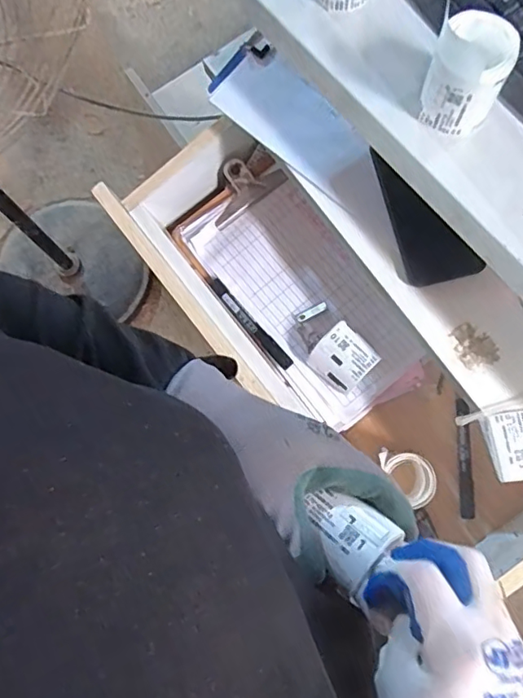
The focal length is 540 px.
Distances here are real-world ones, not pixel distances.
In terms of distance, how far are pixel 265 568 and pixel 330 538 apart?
12.6 cm

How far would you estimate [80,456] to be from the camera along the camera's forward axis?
8.34 inches

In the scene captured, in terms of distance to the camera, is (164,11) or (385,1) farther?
(164,11)

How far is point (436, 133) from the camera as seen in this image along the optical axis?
1.412 ft

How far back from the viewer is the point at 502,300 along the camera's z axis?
1.668 feet

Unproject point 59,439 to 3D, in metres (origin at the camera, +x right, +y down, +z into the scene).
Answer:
(-0.080, 0.036, 0.211)

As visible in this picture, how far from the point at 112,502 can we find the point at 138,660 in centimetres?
5.7

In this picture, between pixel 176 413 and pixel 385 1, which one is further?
pixel 385 1

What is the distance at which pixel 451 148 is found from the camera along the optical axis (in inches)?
16.86

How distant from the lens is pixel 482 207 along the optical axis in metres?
0.413

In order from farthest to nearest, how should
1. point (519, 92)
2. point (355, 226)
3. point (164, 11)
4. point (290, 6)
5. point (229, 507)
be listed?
1. point (164, 11)
2. point (355, 226)
3. point (290, 6)
4. point (519, 92)
5. point (229, 507)

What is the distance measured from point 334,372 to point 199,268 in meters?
0.211

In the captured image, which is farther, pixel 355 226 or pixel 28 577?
pixel 355 226

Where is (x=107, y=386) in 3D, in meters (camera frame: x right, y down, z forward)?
(-0.068, 0.017, 0.236)

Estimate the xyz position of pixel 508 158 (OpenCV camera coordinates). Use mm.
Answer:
(193, -149, 421)

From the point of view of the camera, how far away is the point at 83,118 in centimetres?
164.7

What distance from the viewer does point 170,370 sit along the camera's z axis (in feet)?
1.192

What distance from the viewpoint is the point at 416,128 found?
43.1 cm

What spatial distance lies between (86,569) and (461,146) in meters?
0.403

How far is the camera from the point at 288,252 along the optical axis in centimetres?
66.1

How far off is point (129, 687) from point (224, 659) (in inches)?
1.46

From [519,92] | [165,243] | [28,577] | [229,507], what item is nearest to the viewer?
[28,577]

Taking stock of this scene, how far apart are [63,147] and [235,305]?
129.0cm
